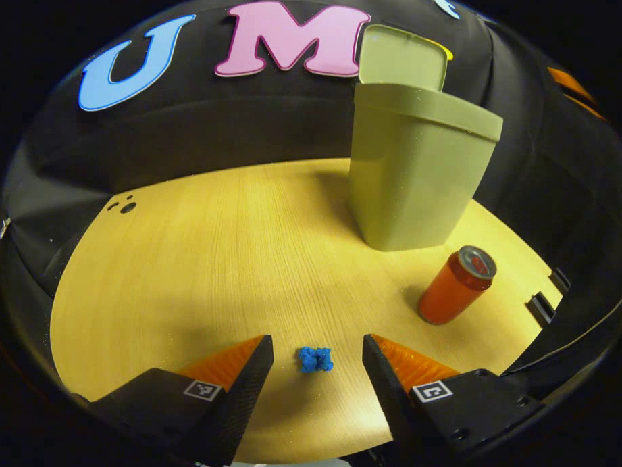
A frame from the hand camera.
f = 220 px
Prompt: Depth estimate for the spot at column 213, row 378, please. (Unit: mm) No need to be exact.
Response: 78

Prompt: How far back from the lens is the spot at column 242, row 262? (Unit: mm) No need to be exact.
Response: 308

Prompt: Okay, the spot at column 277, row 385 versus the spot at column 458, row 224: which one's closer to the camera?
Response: spot at column 277, row 385

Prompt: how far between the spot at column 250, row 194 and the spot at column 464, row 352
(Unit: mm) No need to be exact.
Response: 519

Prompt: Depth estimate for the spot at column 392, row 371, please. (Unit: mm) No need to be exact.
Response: 86

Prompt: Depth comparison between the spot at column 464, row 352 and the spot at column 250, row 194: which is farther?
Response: spot at column 250, row 194

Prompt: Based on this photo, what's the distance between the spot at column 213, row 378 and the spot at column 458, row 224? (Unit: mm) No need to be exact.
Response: 522

